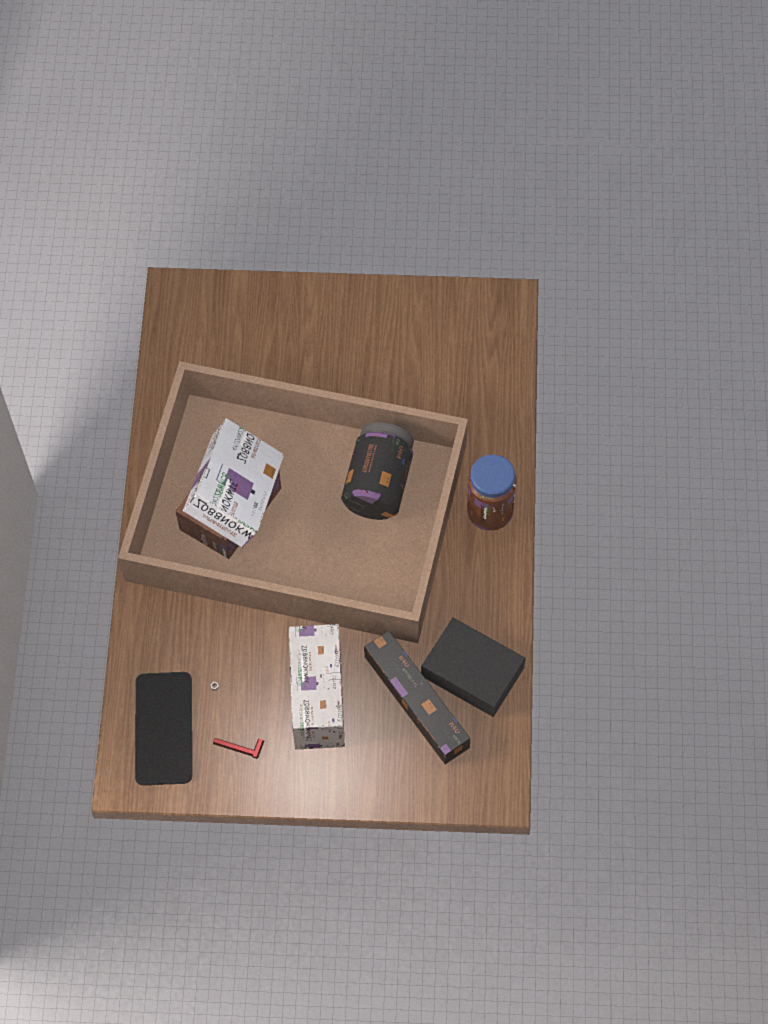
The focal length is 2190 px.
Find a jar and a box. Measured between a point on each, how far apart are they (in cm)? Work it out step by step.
Jar: pixel (378, 471), depth ≈ 289.0 cm
Box: pixel (473, 667), depth ≈ 281.5 cm
Difference in the image plane ≈ 28.1 cm
Depth difference = 289.0 - 281.5 = 7.5 cm
Straight-line distance = sqrt(difference in the image plane^2 + depth difference^2) = sqrt(28.1^2 + 7.5^2) = 29.1 cm
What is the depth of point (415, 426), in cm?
296.1
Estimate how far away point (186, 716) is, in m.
2.82
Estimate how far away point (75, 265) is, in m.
4.05
